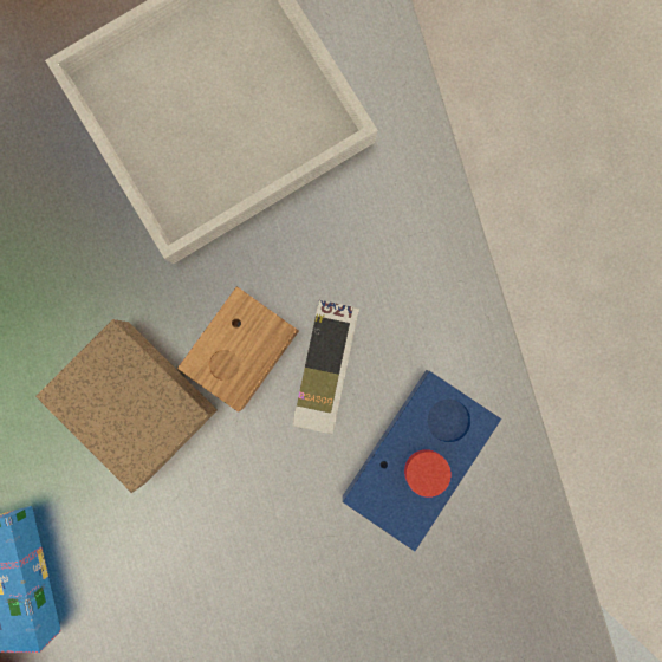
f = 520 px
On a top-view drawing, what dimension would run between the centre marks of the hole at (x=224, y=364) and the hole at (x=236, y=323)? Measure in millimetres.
29 mm
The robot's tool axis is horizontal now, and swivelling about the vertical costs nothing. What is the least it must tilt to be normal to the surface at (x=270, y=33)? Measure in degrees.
90°
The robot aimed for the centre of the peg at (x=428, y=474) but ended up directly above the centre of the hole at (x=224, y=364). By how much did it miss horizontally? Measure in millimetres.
152 mm
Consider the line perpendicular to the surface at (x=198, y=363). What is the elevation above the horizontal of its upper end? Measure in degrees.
90°
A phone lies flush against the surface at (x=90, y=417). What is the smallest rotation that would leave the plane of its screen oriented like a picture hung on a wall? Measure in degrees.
90°
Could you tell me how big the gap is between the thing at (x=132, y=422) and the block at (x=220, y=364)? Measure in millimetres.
5 mm
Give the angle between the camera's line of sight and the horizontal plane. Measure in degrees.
87°
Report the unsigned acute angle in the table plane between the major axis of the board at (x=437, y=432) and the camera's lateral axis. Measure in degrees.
56°
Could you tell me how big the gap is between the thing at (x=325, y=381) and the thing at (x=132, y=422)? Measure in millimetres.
55 mm
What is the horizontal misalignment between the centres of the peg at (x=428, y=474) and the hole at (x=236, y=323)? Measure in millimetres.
160 mm
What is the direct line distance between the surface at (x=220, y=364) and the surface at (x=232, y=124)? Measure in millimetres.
171 mm
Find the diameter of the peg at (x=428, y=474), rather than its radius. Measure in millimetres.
29 mm
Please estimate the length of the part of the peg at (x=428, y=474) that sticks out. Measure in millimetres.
9 mm
